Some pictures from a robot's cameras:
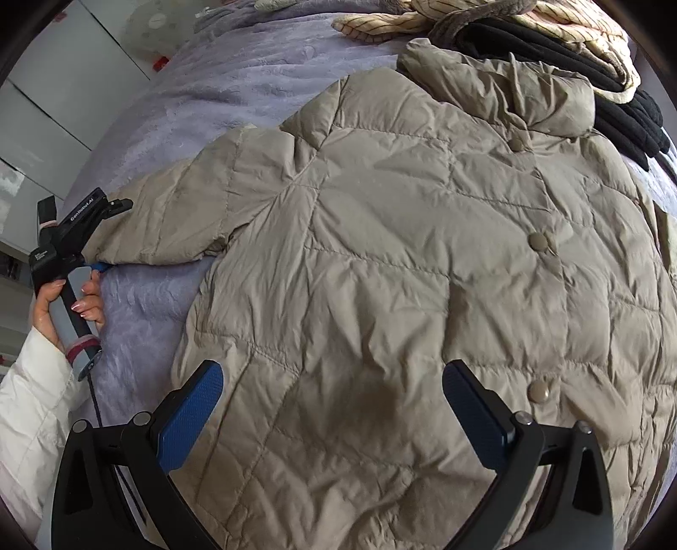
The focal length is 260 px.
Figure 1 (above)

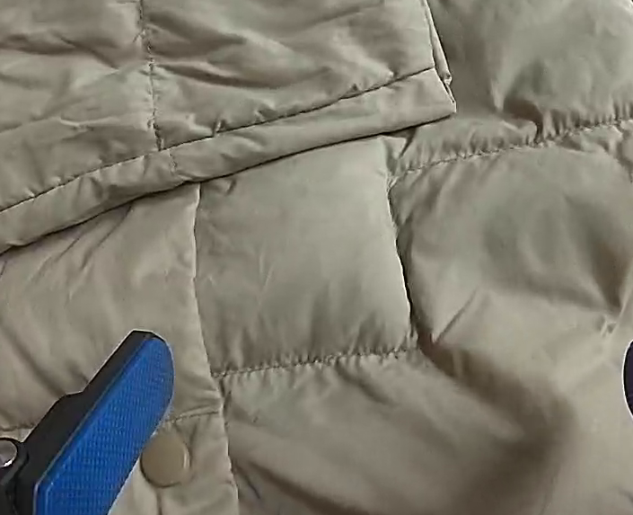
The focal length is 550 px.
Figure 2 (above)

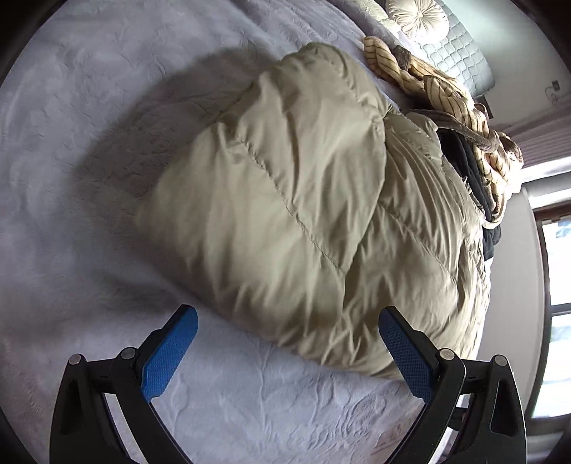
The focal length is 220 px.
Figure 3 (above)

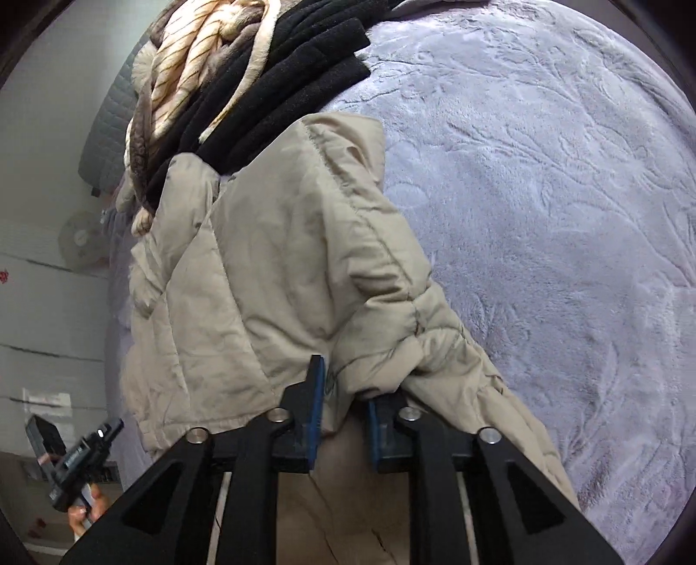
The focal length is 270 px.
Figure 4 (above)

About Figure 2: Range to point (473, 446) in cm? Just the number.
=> 12.3
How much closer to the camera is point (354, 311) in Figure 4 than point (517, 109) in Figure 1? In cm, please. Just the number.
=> 3.8
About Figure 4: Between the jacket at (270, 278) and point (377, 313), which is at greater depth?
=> jacket at (270, 278)
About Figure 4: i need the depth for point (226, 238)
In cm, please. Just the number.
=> 14.9
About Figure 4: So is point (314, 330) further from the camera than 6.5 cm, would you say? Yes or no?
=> Yes
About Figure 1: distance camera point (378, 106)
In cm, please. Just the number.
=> 18.4
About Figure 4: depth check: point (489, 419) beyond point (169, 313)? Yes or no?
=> No
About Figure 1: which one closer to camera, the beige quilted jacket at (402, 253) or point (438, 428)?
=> point (438, 428)
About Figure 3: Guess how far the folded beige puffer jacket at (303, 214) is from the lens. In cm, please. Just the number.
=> 11.2
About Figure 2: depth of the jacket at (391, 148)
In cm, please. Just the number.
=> 15.6
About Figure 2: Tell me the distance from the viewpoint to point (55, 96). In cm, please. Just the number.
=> 15.9
